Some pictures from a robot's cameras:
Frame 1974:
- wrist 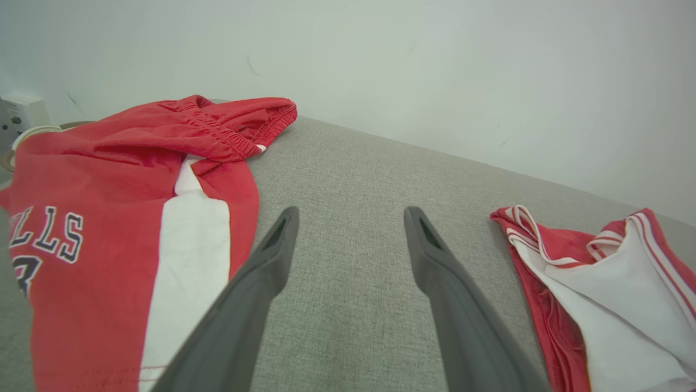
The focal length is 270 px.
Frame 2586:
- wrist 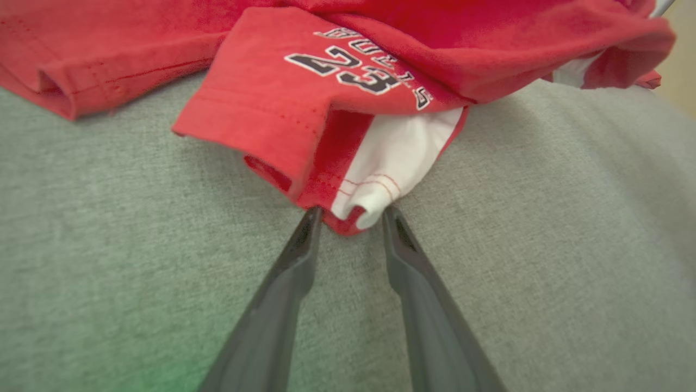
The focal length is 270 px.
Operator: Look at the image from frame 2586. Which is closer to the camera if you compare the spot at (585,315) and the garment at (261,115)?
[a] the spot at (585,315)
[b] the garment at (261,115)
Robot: b
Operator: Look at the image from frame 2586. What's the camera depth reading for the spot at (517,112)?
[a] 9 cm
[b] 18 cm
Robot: b
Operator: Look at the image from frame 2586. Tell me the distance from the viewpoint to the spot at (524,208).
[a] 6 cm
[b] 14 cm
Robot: b
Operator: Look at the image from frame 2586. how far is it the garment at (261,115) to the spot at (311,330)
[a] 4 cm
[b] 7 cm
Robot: b
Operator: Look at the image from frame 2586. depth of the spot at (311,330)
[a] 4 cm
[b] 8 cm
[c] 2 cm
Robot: b
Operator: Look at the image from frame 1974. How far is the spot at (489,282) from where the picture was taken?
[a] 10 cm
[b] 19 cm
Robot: b
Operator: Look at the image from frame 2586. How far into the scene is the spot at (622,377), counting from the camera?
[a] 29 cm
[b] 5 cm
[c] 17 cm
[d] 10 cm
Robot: d
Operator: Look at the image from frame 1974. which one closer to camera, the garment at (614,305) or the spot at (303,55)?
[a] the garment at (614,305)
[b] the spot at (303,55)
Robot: a
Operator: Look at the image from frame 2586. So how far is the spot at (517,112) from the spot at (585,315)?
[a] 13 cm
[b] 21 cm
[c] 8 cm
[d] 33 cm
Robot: a
